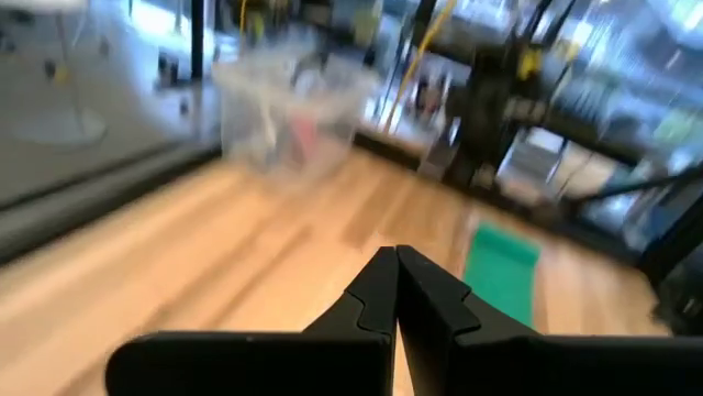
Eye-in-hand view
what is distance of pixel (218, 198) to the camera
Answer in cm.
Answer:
51.9
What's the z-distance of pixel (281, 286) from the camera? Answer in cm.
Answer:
41.8
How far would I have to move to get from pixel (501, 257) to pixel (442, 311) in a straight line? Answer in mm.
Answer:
560
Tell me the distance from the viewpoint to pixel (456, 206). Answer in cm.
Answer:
67.6
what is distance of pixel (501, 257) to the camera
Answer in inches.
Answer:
22.6
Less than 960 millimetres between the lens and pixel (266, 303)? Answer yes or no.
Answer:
Yes
